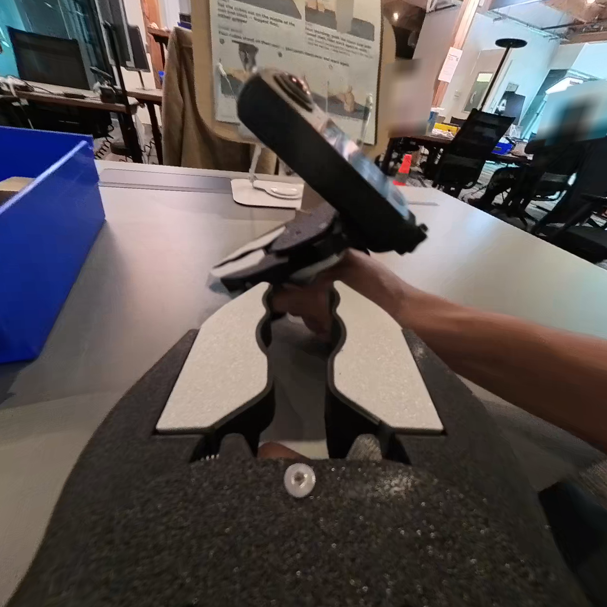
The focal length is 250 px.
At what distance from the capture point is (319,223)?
0.549 ft

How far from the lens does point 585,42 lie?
15.566ft

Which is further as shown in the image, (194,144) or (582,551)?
(194,144)

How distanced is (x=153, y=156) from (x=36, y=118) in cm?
83.4

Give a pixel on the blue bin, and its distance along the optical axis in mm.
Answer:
(49, 237), 207 mm

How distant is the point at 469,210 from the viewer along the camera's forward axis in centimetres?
72.2

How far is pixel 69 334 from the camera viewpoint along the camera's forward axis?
0.213 meters

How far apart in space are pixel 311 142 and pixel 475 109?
307.6 cm

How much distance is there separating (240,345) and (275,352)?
0.148 metres

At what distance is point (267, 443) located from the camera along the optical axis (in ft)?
0.554

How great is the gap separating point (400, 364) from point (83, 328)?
0.261 metres

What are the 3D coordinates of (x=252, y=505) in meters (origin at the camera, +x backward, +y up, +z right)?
(-0.046, -0.036, -0.009)

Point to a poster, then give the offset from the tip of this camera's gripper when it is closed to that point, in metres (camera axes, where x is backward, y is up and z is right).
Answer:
(295,66), offset (-0.267, 0.373, -0.012)

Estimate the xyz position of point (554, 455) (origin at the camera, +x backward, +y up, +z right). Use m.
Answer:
(-0.194, -0.115, 0.191)

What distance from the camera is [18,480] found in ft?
0.451

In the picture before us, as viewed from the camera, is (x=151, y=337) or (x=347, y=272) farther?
(x=151, y=337)

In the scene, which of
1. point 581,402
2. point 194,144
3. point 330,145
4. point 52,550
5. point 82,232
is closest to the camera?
point 52,550

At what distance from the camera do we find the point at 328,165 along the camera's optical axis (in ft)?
0.439

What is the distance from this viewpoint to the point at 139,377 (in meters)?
0.193
